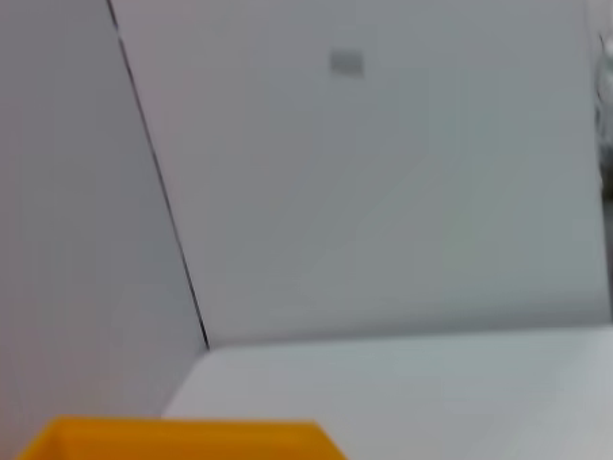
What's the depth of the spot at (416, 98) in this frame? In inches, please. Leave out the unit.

28.2

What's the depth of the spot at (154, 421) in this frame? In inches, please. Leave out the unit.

20.6

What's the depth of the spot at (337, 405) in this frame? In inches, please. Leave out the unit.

28.1

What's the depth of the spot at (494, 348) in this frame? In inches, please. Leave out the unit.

29.3

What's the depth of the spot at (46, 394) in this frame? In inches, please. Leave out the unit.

23.6

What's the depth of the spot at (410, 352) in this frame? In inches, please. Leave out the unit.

30.2

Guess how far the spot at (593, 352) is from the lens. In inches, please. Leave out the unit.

27.8

